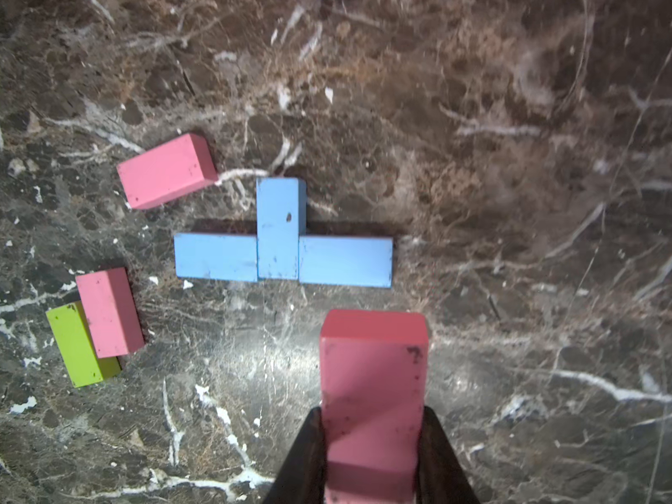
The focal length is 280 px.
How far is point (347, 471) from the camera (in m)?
0.08
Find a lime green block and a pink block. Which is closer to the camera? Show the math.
Lime green block: at (89, 370), depth ≈ 21.6 cm
Pink block: at (375, 345), depth ≈ 7.1 cm
Compare the depths: 7.1 < 21.6
Closer to the camera: pink block
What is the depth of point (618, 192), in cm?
16.4
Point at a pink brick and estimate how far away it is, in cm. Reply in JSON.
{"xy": [106, 295], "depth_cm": 20.6}
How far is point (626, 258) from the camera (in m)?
0.17
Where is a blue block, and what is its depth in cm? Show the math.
Pixel: (335, 259)
Opposite edges: (299, 260), (391, 262)
Span in the image = √((391 − 299)² + (262 − 260)²) = 92 px
True span ≈ 5.9 cm
Depth = focal length × true span ÷ span in the image = 280 × 5.9 ÷ 92 = 18.0 cm
